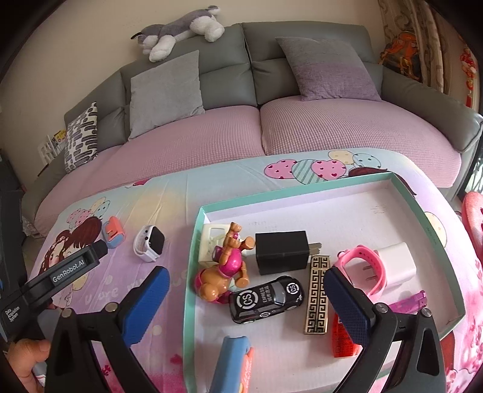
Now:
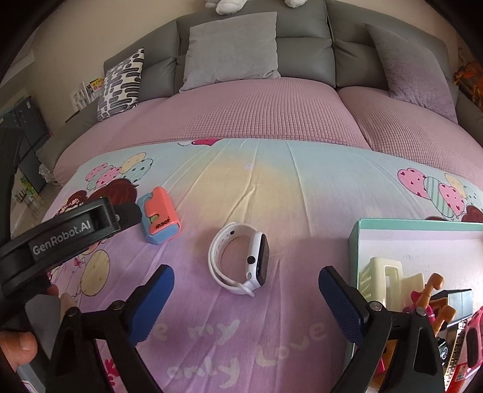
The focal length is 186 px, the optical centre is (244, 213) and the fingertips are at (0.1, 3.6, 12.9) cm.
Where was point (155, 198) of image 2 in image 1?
[110, 222]
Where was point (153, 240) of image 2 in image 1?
[110, 245]
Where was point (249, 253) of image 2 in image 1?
[146, 236]
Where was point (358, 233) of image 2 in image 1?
[202, 216]
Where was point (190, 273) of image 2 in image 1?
[128, 257]
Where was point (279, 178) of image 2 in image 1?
[175, 196]
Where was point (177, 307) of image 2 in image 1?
[122, 276]
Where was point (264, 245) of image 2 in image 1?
[153, 231]
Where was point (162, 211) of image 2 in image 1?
[114, 228]
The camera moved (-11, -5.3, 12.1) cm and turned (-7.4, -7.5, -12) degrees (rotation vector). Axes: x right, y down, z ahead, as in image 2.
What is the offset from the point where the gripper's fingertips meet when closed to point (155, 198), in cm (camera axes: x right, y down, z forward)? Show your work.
Match in image 1: (110, 222)
Lens distortion: too large to triangulate
Depth by eye ≈ 19.7 cm
Right of the camera ≈ -10.4 cm
Down from the camera ≈ -1.8 cm
Offset = (right, down, depth) - fingertips = (-10.4, -1.8, 19.7) - (0.1, 3.6, 12.9) = (-10.5, -5.4, 6.8) cm
Between the fingers? no
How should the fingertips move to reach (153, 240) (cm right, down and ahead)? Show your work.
Match in image 1: (110, 245)
Lens distortion: large, but it has little effect on this depth
Without the rotation = (110, 245) rotated by (7.4, 7.5, 12) degrees = (143, 196)
Shift in y = 196 - 240 = -44 px
Pixels from centre = 196 - 213 = -17 px
Depth = (focal length * move down - pixels from centre * move ahead) / shift = (186 * (-5.3) - (-17) * 12.1) / (-44) = (-985.8 - (-205.7)) / (-44) = -780.1 / (-44) = 17.7 cm
Right of the camera ≈ -9.6 cm
Down from the camera ≈ 2.9 cm
Offset = (right, down, depth) - fingertips = (-9.6, 2.9, 17.7) - (0.1, 3.6, 12.9) = (-9.7, -0.7, 4.8) cm
Between the fingers? no
